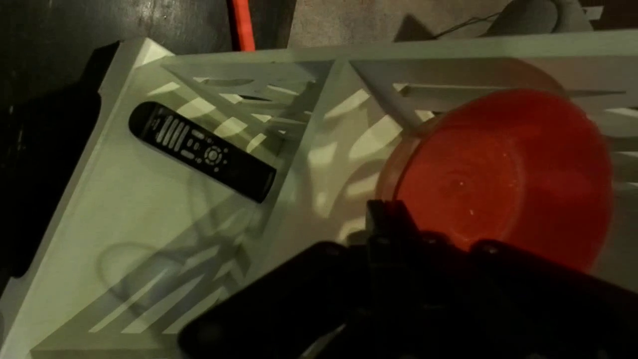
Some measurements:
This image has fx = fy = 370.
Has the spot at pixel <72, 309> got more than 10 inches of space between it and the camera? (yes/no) Yes.
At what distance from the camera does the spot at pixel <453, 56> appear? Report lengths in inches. Estimated at 7.9 inches.
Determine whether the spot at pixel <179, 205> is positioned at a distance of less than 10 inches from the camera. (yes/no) No.
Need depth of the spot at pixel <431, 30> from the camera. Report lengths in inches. The spot at pixel <431, 30> sits about 66.6 inches away.
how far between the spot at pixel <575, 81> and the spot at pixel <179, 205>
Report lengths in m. Looks like 0.472 meters.
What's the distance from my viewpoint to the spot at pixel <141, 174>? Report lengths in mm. It's roughly 468 millimeters from the lens.
